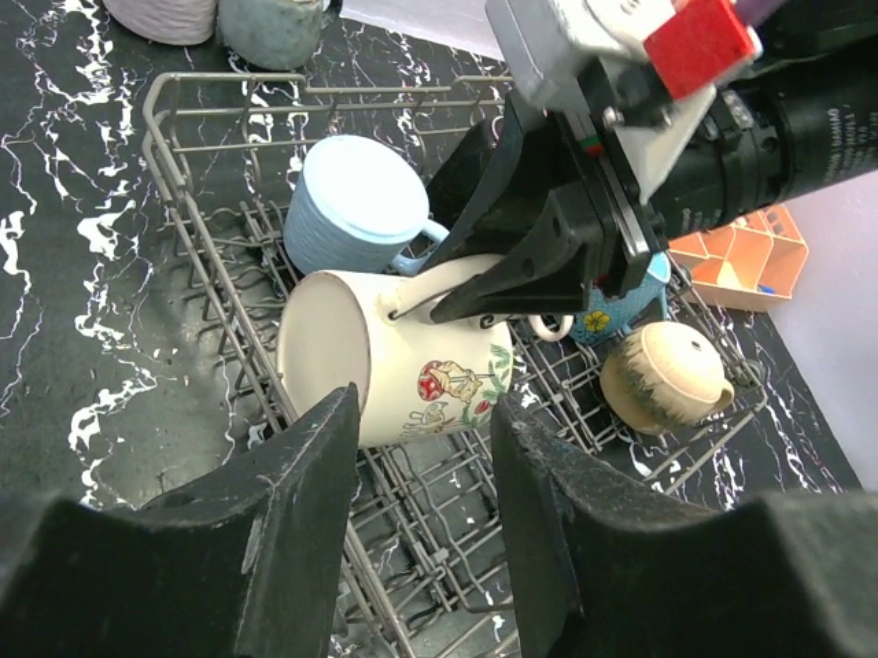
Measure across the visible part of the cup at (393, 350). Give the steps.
Physical size ≈ 9.2 cm
Edge pixels: (386, 276), (403, 441)
Size in pixels = √((403 − 386)² + (441 − 276)²) = 166 px
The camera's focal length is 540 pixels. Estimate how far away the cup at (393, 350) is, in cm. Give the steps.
Depth = focal length × physical size / size in pixels = 540 × 9.2 / 166 = 29.9 cm
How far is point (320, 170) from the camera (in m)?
0.389
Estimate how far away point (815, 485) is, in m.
0.648
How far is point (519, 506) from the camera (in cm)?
10.0
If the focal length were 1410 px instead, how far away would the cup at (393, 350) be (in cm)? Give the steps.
Depth = focal length × physical size / size in pixels = 1410 × 9.2 / 166 = 78.1 cm
